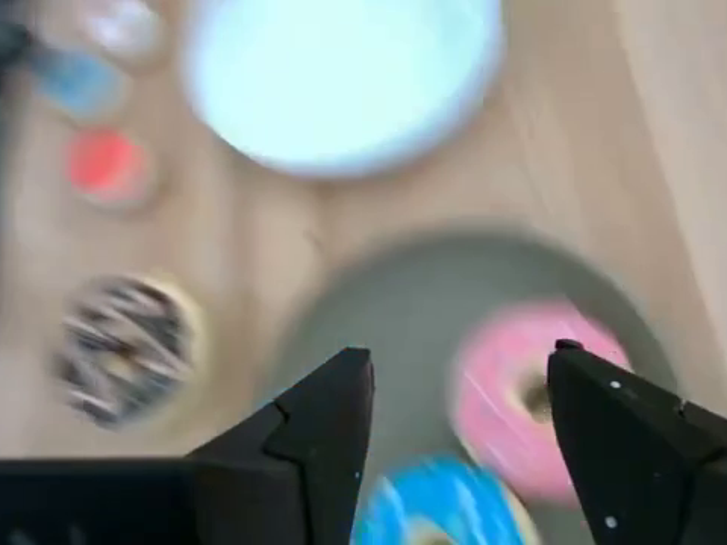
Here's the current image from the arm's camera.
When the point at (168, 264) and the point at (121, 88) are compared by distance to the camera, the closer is the point at (168, 264).
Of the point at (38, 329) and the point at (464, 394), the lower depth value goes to the point at (464, 394).
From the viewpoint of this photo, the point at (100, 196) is 31.2 cm away.
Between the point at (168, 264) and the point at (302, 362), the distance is 10.7 cm.
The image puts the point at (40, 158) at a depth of 35.4 cm.
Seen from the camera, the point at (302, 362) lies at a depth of 26.5 cm.
